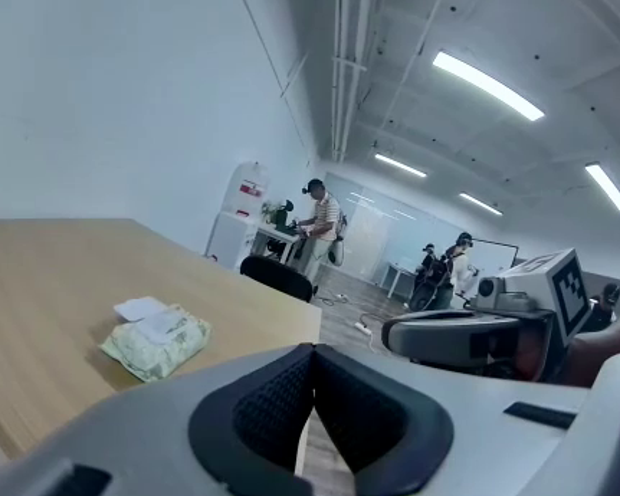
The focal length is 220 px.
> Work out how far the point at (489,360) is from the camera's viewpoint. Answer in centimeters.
11.3 centimeters.
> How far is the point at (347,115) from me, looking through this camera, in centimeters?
315.7 centimeters.
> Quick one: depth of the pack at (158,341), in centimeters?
28.8 centimeters.
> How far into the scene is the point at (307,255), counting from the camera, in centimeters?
321.2 centimeters.
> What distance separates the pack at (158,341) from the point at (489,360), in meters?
0.404 meters.
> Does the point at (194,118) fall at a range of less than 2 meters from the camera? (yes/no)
Yes.
